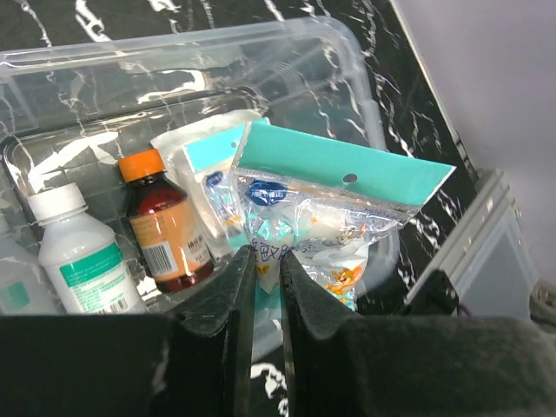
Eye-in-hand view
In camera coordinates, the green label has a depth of 207 mm.
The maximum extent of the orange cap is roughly 27 mm.
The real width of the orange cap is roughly 16 mm.
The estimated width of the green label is 13 mm.
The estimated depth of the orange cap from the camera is 227 mm.
